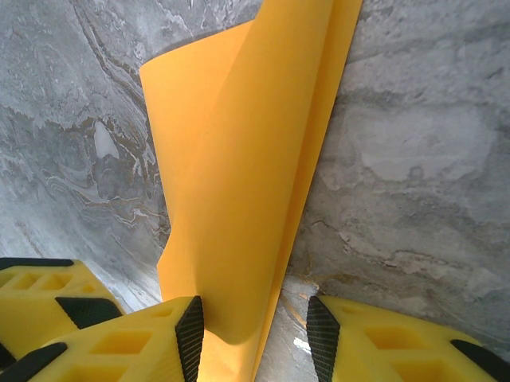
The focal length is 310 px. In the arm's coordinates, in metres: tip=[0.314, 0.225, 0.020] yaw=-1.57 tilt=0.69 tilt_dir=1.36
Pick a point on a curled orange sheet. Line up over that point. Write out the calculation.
Curled orange sheet: at (240, 99)
Going straight down, the gripper lands at: (271, 298)
Offset right in the image: about -0.007 m
Offset up in the image: about 0.060 m
Image right, in the arm's axes = (cos(yaw), sin(yaw)) = (cos(-1.57), sin(-1.57)) = (0.001, -1.000)
Image up, in the arm's axes = (-sin(yaw), cos(yaw)) = (1.000, 0.001)
Move = offset right * image right + offset up * image up = -0.007 * (0.001, -1.000) + 0.060 * (1.000, 0.001) = (0.060, 0.007) m
Goal = tip + move = (0.314, 0.225) + (0.060, 0.007) = (0.374, 0.232) m
Distance to move = sqrt(0.060^2 + 0.007^2) = 0.060 m
Already lined up (within 0.02 m)? 0.060 >= 0.02, so no
